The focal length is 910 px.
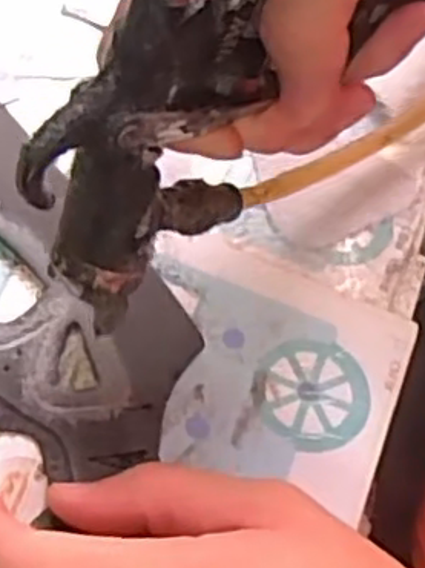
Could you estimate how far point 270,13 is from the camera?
0.241m

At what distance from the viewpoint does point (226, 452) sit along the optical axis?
31.0 centimetres

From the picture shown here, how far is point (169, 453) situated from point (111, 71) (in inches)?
5.34

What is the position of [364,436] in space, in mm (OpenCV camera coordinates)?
(51, 52, 318)

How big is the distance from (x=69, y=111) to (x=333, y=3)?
0.072 m

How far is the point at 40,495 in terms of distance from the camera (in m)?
0.294

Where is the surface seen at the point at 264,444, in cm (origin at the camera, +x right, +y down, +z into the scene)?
(1.7, 5.4, 31.2)

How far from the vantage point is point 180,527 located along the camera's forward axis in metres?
0.265

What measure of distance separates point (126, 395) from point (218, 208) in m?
0.072

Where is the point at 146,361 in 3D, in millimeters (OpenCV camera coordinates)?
(-24, 27, 320)

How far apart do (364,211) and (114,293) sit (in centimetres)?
12.9

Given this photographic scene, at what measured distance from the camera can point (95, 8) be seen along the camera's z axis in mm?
394

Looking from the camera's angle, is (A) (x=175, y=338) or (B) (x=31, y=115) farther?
(B) (x=31, y=115)

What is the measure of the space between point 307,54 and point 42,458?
0.511ft

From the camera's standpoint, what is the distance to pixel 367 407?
1.062 ft

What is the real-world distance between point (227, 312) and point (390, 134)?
0.101 meters

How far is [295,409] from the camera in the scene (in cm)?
32.0

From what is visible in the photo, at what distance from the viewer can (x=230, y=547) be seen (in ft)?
0.783

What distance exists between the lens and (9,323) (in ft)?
1.041
